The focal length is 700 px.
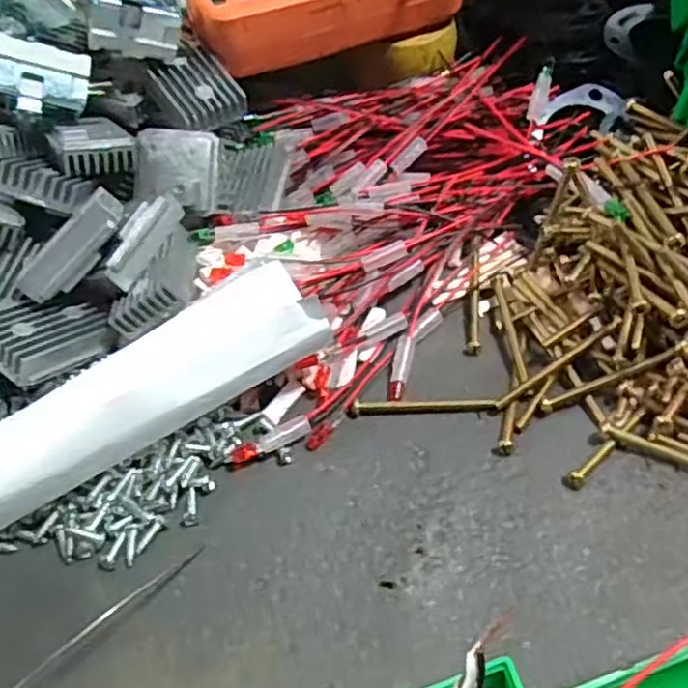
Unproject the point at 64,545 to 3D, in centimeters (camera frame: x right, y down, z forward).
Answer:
(-9.4, 6.8, 23.6)

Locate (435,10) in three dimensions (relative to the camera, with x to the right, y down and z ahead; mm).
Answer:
(44, -161, 340)

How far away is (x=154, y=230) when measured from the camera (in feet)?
0.929

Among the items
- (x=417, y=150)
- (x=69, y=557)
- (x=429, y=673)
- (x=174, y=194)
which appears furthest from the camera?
(x=417, y=150)

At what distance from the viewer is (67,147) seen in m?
0.290

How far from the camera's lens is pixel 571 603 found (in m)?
0.216

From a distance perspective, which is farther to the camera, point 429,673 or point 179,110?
point 179,110

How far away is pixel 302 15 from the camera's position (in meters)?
0.316

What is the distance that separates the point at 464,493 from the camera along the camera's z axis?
0.795ft

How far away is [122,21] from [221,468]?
0.620 feet

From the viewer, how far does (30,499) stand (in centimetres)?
22.7

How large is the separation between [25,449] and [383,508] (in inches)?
4.60

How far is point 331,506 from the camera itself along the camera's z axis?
24.3 centimetres

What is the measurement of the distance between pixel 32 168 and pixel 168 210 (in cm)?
5.7

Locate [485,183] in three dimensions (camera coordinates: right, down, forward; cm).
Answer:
(6.1, -7.0, 30.5)

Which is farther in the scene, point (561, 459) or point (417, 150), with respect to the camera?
point (417, 150)

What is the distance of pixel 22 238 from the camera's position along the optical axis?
28.6cm

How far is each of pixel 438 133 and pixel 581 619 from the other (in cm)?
21.2

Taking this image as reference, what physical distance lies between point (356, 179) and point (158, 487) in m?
0.160

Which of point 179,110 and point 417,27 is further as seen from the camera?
point 417,27

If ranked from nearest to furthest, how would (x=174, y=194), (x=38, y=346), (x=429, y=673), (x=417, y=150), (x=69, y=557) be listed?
(x=429, y=673), (x=69, y=557), (x=38, y=346), (x=174, y=194), (x=417, y=150)

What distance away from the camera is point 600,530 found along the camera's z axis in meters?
0.229

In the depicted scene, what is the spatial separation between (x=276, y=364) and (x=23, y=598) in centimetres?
11.2
